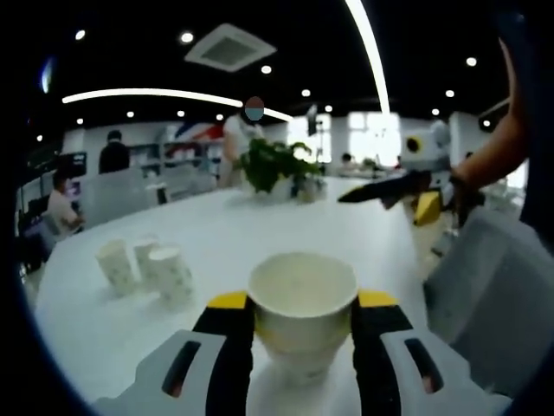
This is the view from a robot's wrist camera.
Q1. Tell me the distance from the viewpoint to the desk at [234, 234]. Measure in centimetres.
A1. About 48.2 cm from the camera.

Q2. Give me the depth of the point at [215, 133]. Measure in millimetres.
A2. That's 5545 mm.

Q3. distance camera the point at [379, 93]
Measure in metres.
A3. The point at [379, 93] sits about 3.067 m away.

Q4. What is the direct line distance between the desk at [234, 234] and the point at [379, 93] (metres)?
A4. Just about 4.205 m.

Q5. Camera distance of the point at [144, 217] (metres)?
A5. Roughly 0.645 m.

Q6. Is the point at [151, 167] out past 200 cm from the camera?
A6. yes

